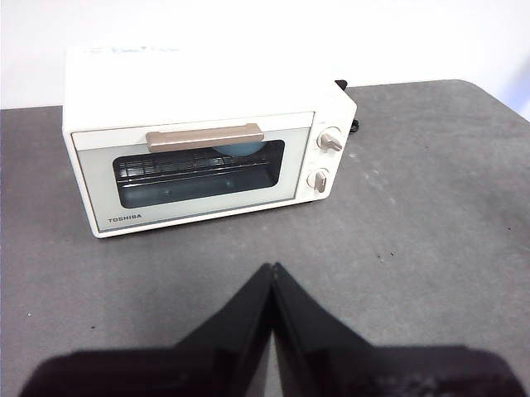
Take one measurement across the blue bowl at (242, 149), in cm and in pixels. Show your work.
True size ≈ 5.9 cm
Opposite edges: (219, 152), (263, 147)
Size in pixels = √((263 − 219)² + (152 − 147)²) = 44 px
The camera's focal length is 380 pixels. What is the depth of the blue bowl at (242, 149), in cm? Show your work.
Distance from the camera = focal length × true size ÷ size in pixels = 380 × 5.9 ÷ 44 = 51.0 cm
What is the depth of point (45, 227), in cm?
54.0
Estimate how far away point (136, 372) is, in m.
0.05
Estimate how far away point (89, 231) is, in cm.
54.4
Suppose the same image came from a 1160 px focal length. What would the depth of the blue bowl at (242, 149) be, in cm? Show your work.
Distance from the camera = focal length × true size ÷ size in pixels = 1160 × 5.9 ÷ 44 = 155.5 cm
